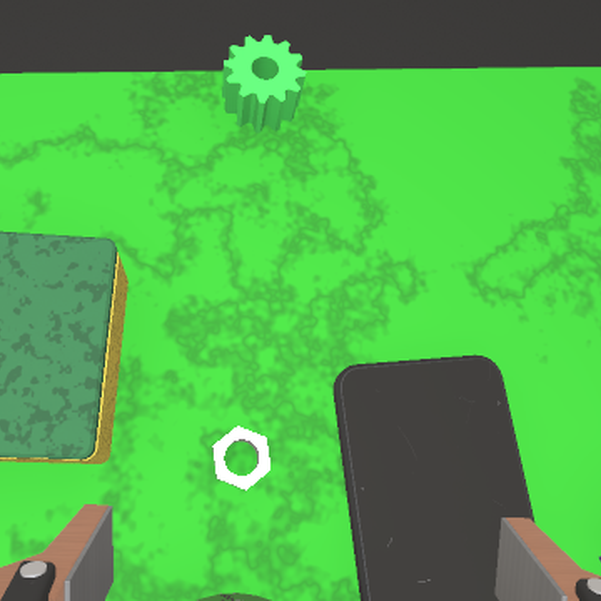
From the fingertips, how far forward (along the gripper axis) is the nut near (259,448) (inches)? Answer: Counting only the direction the gripper points, the nut near (259,448) is ahead of the jaw tips by 2.7 in.
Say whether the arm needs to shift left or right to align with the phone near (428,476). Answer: Compared with the jaws, the phone near (428,476) is off to the right.
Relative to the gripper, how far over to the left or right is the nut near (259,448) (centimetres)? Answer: For the fingers to line up with the nut near (259,448), the hand should shift 1.3 cm left.
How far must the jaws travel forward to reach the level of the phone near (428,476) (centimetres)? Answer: The gripper's remaining advance to be level with the phone near (428,476) is 7.3 cm.
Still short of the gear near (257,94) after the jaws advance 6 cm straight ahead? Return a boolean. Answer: true
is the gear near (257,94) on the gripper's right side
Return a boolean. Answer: false
